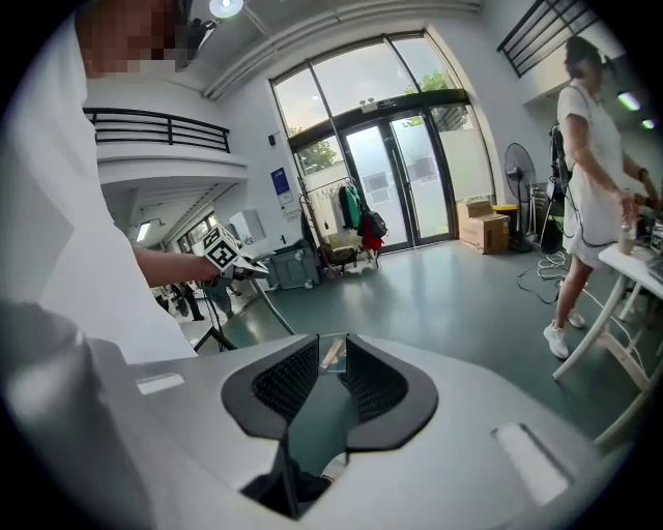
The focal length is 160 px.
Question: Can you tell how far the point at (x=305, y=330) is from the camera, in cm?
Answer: About 155.3 centimeters from the camera.

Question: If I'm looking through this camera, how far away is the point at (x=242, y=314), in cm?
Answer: 235.7 centimeters or so.

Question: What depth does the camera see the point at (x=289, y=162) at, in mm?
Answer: 2448 millimeters, roughly.

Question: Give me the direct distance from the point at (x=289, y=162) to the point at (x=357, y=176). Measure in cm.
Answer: roughly 122.0 centimeters

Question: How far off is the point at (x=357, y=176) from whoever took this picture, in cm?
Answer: Estimated at 251.3 centimeters.

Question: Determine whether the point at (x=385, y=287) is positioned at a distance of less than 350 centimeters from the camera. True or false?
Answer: True

